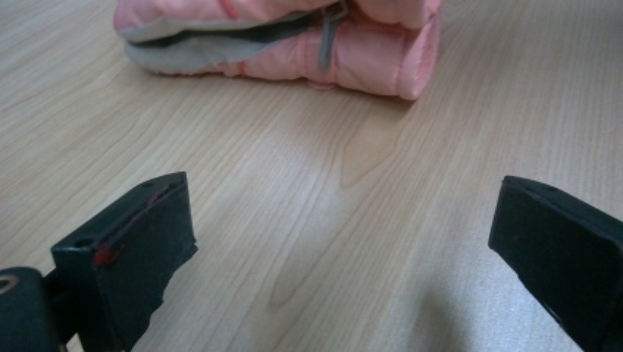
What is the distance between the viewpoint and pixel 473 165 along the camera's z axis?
0.479ft

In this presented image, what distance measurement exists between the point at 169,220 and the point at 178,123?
0.122 m

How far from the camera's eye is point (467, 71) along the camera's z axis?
0.185 metres

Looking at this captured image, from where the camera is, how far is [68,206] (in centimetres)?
15.5

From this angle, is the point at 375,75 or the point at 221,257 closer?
the point at 221,257

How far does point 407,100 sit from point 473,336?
0.388 ft

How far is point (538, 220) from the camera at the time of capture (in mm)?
75

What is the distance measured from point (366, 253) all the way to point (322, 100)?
94 millimetres

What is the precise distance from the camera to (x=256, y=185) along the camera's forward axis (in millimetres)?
151

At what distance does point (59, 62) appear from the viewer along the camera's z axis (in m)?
0.237

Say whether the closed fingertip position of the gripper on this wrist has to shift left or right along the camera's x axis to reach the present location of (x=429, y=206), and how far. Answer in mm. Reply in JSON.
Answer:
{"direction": "right", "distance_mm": 41}

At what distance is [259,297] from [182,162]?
0.083 meters

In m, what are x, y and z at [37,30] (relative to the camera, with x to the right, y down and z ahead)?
(-0.235, -0.126, 0.272)

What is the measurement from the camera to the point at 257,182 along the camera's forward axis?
0.499 feet

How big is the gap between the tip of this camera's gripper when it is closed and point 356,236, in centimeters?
2.6

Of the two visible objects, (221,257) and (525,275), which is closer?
(525,275)

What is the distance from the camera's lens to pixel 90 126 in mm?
188

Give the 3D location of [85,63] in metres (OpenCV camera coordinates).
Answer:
(-0.165, -0.083, 0.231)

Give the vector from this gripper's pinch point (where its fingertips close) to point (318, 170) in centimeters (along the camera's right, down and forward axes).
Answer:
(-0.6, -1.0, 3.9)

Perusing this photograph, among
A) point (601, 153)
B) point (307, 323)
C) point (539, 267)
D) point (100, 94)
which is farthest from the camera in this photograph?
point (100, 94)

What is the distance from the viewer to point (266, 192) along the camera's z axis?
148mm

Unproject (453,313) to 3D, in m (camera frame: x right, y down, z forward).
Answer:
(0.049, 0.048, 0.110)

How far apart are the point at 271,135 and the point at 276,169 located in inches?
0.92

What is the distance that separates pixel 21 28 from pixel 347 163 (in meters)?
0.321

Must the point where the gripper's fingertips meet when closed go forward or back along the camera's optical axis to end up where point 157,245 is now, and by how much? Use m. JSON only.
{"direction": "back", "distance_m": 0.041}

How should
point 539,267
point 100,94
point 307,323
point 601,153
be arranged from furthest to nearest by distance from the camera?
point 100,94 → point 601,153 → point 307,323 → point 539,267
